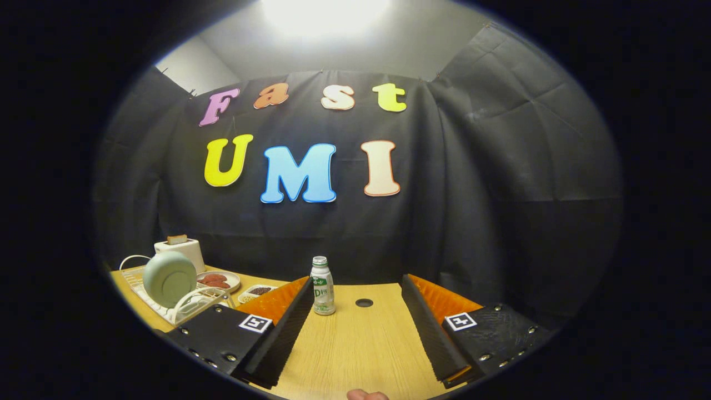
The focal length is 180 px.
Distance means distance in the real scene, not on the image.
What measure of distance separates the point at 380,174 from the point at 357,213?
223 millimetres

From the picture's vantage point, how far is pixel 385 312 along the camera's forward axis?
1.408 feet

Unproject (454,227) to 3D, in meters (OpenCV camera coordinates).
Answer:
(0.397, 0.097, 0.694)

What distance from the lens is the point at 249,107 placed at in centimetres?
72.1

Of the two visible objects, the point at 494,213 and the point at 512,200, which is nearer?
the point at 512,200

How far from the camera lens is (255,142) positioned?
2.374 ft

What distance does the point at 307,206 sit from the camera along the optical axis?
0.747 meters

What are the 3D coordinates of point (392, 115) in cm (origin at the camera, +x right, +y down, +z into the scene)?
(16.5, -54.9, 82.3)

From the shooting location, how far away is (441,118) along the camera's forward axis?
0.778 metres

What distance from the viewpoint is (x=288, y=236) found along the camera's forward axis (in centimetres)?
72.9

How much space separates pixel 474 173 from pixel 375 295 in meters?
0.652

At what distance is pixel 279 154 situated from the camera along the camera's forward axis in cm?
73.8

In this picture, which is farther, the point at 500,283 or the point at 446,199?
the point at 446,199

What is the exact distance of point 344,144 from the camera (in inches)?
30.77

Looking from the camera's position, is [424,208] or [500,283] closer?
[500,283]

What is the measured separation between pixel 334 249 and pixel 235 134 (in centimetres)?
84.2

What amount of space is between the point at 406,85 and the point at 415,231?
3.217ft
